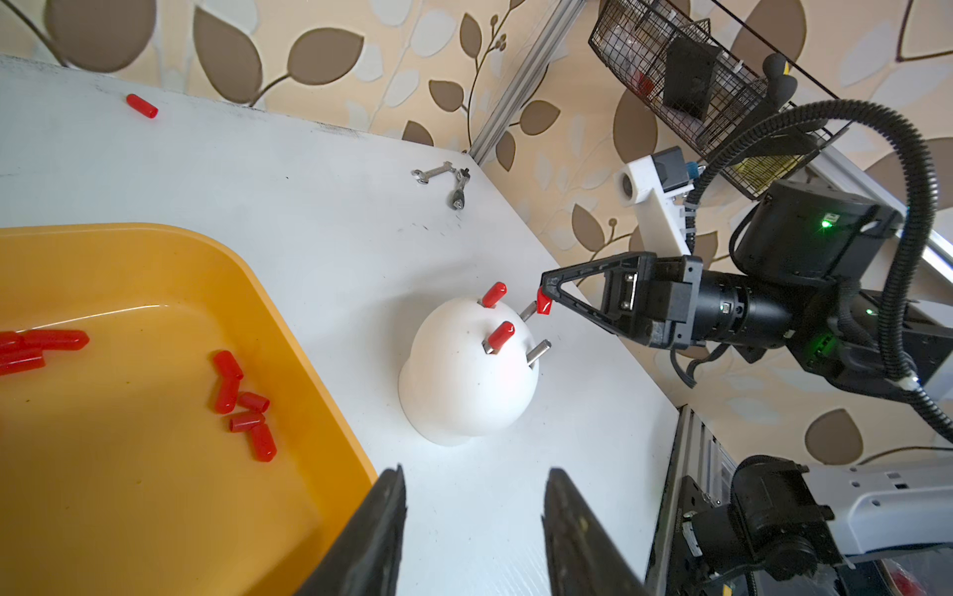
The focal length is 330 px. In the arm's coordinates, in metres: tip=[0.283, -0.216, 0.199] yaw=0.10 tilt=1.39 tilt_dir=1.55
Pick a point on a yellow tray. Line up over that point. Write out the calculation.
Yellow tray: at (144, 505)
Where the gripper would land: below the image
Offset right in the image ≈ -0.097 m
Offset up in the image ≈ 0.032 m
Image right, in the arm's axes = (cos(yaw), sin(yaw)) = (cos(0.10), sin(0.10)) = (0.995, 0.100)
Image up, in the arm's axes = (-sin(yaw), cos(yaw)) = (-0.100, 0.995)
Move = offset right × image right + offset up × image up = -0.097 × (0.995, 0.100) + 0.032 × (-0.100, 0.995) = (-0.100, 0.022) m
Target = tip + move = (0.283, -0.216) + (-0.100, 0.022) = (0.183, -0.194) m
Distance to move = √((-0.100)² + 0.022²) = 0.102 m
Lined up to begin with (within 0.02 m)? 0.102 ≥ 0.02, so no
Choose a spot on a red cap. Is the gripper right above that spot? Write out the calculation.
Red cap: at (498, 290)
Where the gripper would land: below the image
Offset right in the image ≈ 0.053 m
Offset up in the image ≈ 0.173 m
Image right, in the arm's axes = (cos(yaw), sin(yaw)) = (cos(0.10), sin(0.10)) = (0.995, 0.100)
Image up, in the arm's axes = (-sin(yaw), cos(yaw)) = (-0.100, 0.995)
Move = offset right × image right + offset up × image up = 0.053 × (0.995, 0.100) + 0.173 × (-0.100, 0.995) = (0.035, 0.177) m
Target = tip + move = (0.283, -0.216) + (0.035, 0.177) = (0.318, -0.039) m
Distance to move = √(0.035² + 0.177²) = 0.180 m
Lined up (within 0.02 m)? 0.180 ≥ 0.02, so no
